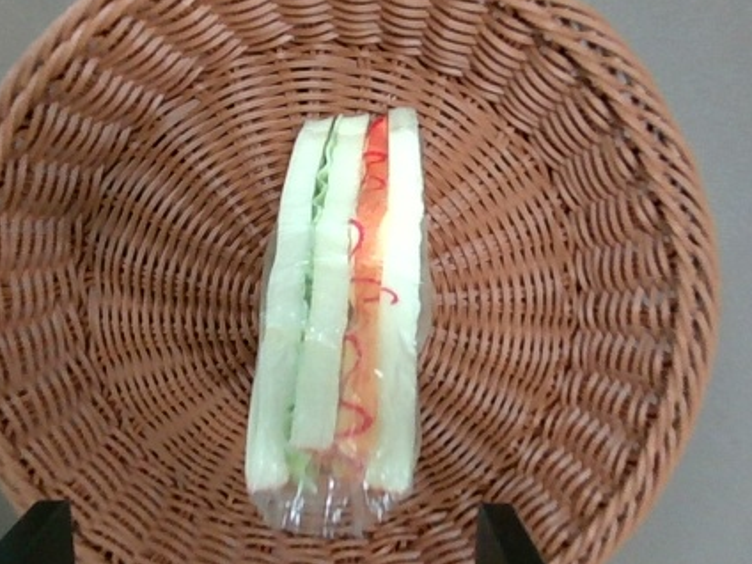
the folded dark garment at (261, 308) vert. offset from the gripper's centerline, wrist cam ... Not in frame.
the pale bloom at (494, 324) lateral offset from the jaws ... No pale bloom in this image.
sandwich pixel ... (343, 329)
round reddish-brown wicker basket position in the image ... (114, 213)
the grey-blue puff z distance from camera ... Not visible.
